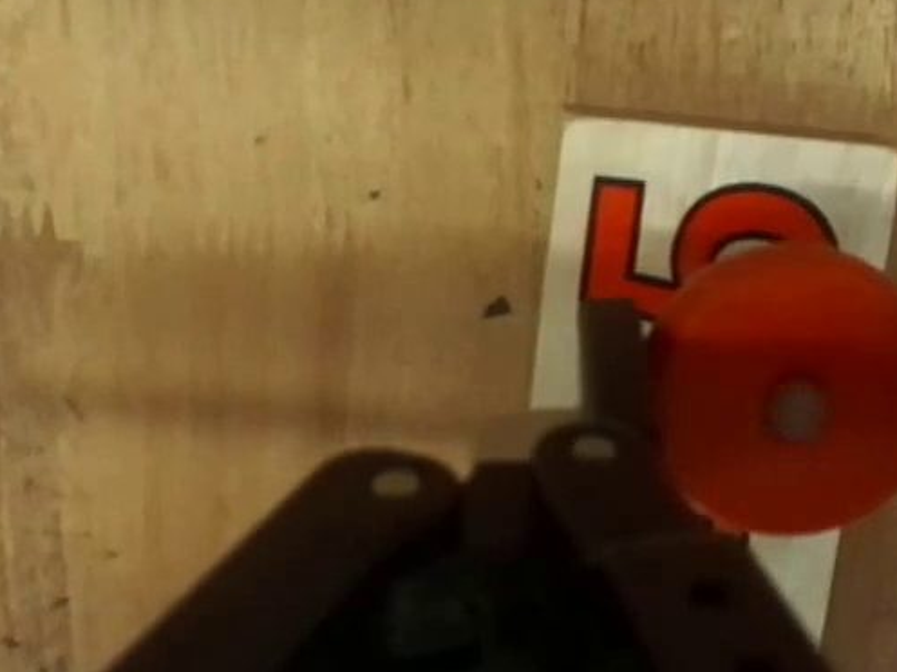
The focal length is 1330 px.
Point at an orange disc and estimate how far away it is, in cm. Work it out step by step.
Location: (791, 347)
Opposite edges: (771, 247), (815, 531)
Size in pixels = sqrt((815 - 771)^2 + (531 - 247)^2) = 287 px
Real size: about 3.7 cm
Distance = focal length * real size / size in pixels = 1330 * 3.7 / 287 = 17.1 cm
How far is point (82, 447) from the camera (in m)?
0.223
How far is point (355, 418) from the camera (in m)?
0.224
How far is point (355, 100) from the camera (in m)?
0.212
